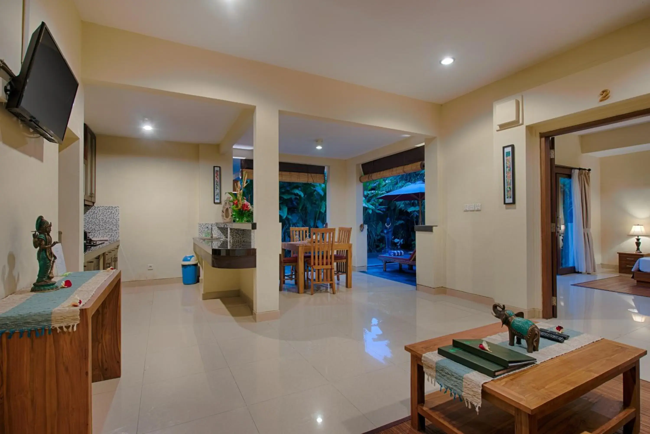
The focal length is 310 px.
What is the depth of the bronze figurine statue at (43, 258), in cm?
159.0
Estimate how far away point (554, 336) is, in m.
1.784
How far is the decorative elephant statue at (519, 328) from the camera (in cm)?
160.4
